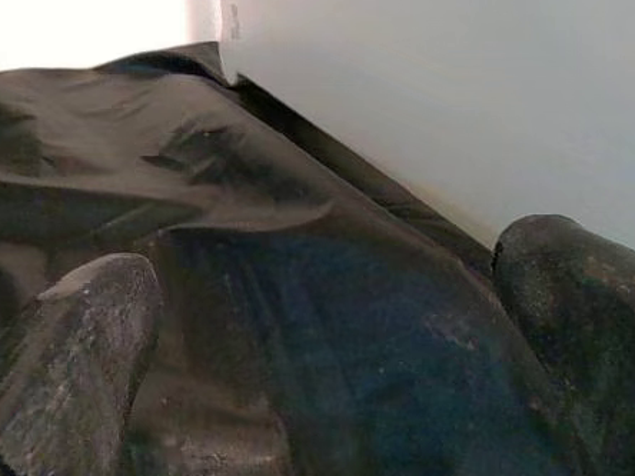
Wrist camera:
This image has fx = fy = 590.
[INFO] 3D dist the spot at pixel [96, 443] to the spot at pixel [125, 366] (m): 0.012
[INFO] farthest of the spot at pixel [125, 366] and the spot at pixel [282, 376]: spot at pixel [282, 376]
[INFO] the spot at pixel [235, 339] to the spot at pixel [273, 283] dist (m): 0.027
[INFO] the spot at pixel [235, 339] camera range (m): 0.210
